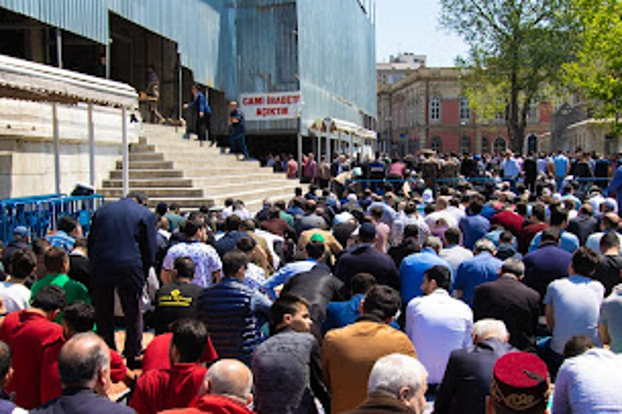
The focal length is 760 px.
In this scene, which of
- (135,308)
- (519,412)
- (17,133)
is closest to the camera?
(519,412)

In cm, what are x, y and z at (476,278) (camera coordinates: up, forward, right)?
(-71, 745, 163)

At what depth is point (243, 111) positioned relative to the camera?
2620cm

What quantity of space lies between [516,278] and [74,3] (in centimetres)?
1302

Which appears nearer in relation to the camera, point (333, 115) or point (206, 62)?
point (206, 62)

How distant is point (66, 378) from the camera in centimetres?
346

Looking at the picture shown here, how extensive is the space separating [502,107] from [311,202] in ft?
157

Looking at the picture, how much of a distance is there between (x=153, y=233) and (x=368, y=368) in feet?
10.8

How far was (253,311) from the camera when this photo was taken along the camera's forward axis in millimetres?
5902

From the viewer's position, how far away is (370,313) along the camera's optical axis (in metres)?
5.20

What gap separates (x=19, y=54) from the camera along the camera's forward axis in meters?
18.0

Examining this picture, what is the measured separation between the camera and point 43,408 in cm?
339

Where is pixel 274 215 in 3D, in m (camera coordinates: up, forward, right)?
(-0.12, 10.70, -0.51)

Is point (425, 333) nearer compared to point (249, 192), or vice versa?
point (425, 333)

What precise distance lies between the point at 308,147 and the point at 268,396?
29.7 meters

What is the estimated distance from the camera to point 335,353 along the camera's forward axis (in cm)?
489

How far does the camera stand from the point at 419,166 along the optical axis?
22486 mm

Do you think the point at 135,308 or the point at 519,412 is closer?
the point at 519,412

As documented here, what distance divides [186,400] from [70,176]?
12321 mm

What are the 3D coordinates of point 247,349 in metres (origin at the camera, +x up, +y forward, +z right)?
(-1.10, 5.84, -0.48)

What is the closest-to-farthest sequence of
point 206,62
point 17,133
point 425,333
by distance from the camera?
point 425,333 < point 17,133 < point 206,62

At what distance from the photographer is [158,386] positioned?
4349mm

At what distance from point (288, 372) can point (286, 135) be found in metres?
27.5
